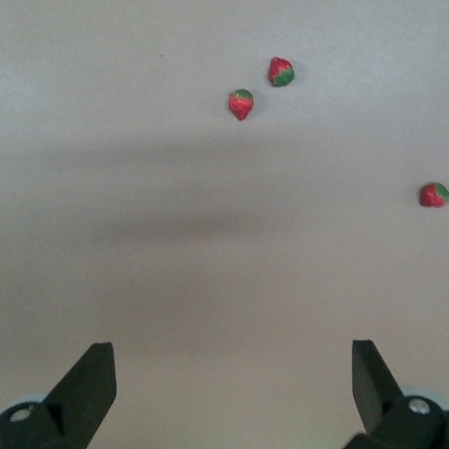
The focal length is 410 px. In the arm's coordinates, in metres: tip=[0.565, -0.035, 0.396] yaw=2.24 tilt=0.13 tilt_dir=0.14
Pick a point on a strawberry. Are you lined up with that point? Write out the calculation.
Strawberry: at (282, 73)
Where the gripper would land: (268, 177)
Offset right in the picture ≈ 0.019 m
Offset up in the picture ≈ 0.133 m
Picture right, in the arm's axes = (cos(yaw), sin(yaw)) = (cos(2.24), sin(2.24)) = (-0.620, 0.784)
Picture up, in the arm's axes = (-sin(yaw), cos(yaw)) = (-0.784, -0.620)
Move = offset right × picture right + offset up × picture up = 0.019 × (-0.620, 0.784) + 0.133 × (-0.784, -0.620) = (-0.116, -0.068) m
New position = tip + move = (0.565, -0.035) + (-0.116, -0.068) = (0.449, -0.103) m
Distance to move = √((-0.116)² + (-0.068)²) = 0.134 m
Lined up (within 0.02 m)? 0.134 ≥ 0.02, so no
